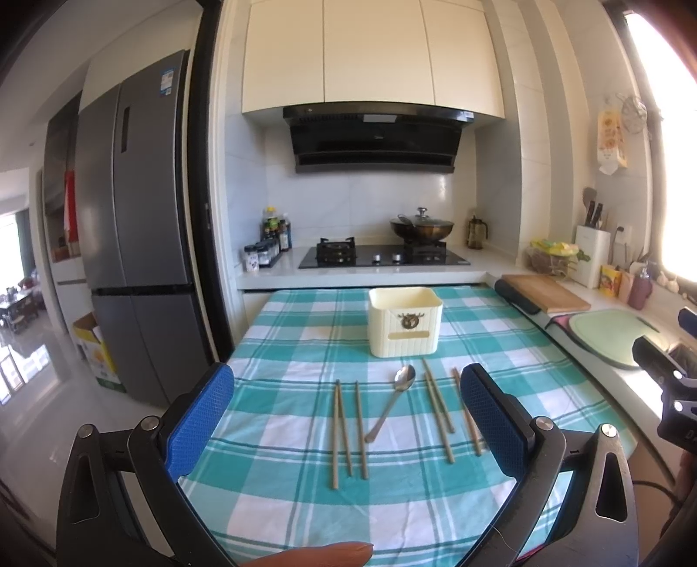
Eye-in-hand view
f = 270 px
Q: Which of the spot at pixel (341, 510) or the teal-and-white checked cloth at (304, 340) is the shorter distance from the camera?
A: the spot at pixel (341, 510)
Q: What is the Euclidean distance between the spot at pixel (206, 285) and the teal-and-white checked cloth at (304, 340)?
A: around 0.543 meters
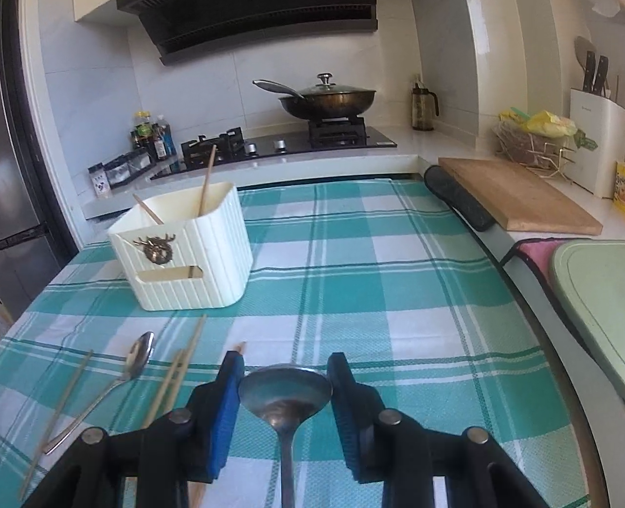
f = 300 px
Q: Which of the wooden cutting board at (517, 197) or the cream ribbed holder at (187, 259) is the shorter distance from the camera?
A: the cream ribbed holder
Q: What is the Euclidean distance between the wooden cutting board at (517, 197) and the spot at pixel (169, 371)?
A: around 0.536 meters
